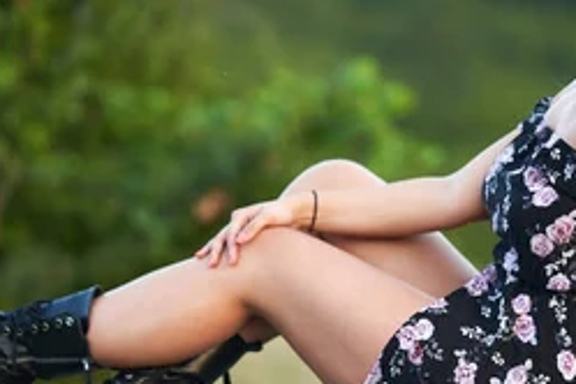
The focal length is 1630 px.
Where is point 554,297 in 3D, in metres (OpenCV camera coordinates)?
(0.57, 0.23, 3.48)

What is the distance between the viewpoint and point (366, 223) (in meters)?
3.82

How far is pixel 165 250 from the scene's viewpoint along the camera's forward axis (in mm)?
8060

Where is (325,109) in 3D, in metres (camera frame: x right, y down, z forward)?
(0.21, -0.47, 9.28)

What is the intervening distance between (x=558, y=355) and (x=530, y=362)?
63 millimetres

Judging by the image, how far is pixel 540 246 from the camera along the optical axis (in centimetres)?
346

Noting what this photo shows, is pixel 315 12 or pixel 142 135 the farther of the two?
pixel 315 12

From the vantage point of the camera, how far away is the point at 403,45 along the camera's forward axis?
1897cm

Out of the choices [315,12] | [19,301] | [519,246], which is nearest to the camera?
[519,246]

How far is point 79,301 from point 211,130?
503 cm

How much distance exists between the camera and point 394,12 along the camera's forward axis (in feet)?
62.6

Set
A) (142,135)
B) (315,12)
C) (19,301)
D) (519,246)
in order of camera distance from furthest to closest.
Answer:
(315,12) → (142,135) → (19,301) → (519,246)

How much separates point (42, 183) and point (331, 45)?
1001 cm

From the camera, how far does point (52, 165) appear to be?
7.98 meters

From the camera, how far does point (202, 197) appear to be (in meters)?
8.29

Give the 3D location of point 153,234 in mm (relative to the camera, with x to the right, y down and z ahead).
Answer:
(-653, 210, 7976)

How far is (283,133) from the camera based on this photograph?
883cm

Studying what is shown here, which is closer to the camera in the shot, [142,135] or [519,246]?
[519,246]

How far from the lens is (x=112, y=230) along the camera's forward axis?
8276 mm

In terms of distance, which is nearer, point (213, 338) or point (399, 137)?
point (213, 338)

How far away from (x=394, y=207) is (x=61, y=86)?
4802mm

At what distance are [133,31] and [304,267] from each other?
5668 millimetres

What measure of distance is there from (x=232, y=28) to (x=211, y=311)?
8.86 meters
